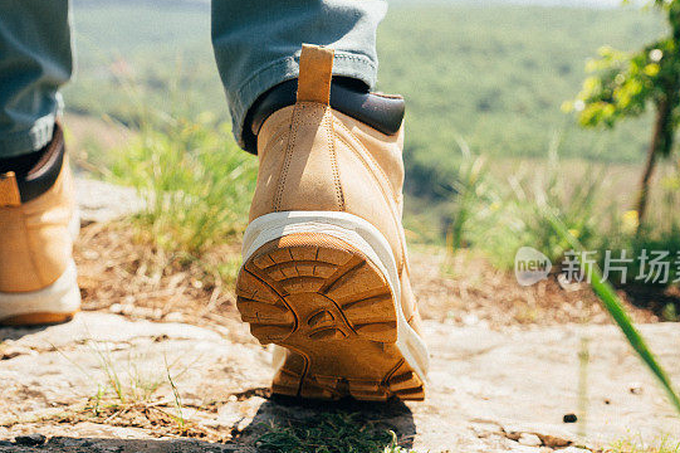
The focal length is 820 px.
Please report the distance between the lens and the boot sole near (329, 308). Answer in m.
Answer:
0.522
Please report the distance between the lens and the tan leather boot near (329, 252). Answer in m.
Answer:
0.500
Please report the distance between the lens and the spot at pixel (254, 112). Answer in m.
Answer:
0.594
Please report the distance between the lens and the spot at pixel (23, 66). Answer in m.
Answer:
0.728
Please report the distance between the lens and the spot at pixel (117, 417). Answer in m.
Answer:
0.612
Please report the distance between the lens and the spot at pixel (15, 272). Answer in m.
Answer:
0.773
